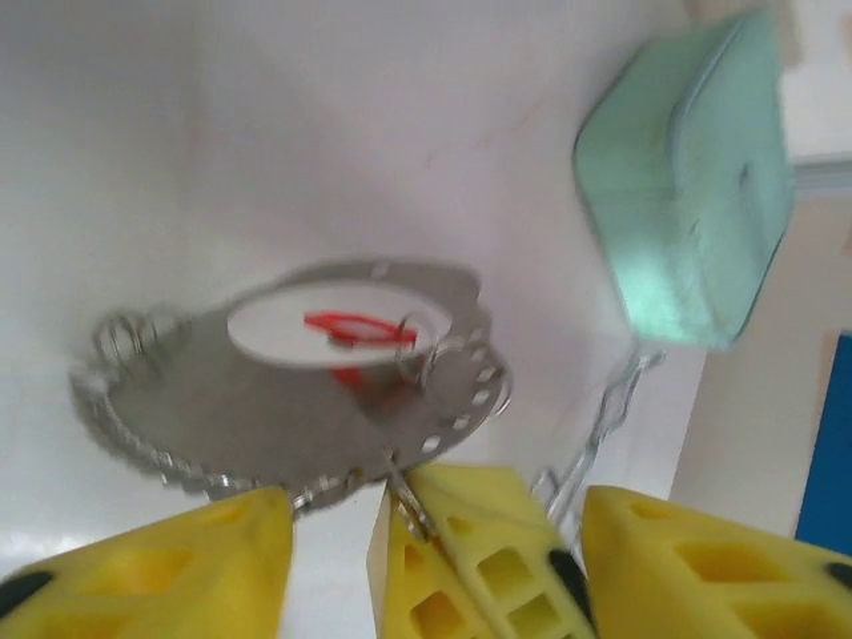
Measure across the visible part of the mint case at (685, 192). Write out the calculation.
True size: about 28.7 cm
Edges: (667, 37), (704, 347)
Size in pixels = sqrt((704 - 667)^2 + (347 - 37)^2) = 312 px
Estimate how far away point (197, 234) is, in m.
0.24
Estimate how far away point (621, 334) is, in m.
0.53
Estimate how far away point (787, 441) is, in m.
0.67
